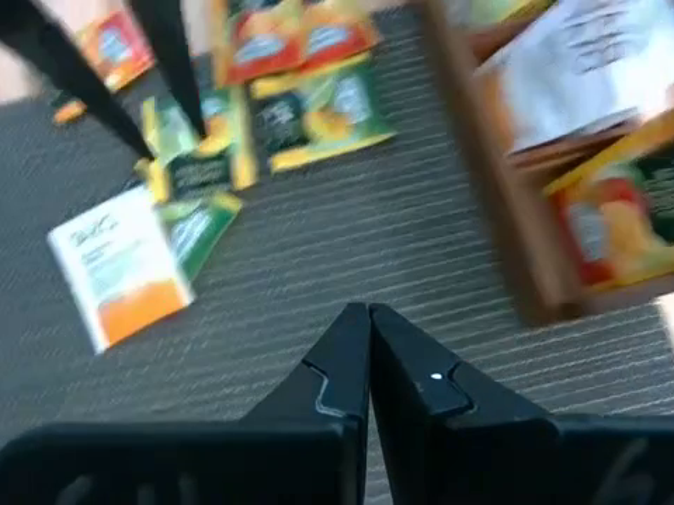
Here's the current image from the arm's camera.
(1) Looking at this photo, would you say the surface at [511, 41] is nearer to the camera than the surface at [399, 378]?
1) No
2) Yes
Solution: 1
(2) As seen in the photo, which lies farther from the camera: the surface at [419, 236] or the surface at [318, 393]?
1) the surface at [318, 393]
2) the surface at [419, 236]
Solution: 2
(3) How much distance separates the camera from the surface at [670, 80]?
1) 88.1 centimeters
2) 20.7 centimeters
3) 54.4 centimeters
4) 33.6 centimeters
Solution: 2
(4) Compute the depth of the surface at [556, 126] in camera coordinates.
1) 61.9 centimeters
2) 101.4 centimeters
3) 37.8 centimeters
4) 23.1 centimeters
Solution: 4
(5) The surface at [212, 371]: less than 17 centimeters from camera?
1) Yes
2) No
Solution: 2
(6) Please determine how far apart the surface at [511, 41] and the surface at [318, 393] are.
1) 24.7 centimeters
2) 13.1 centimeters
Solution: 1
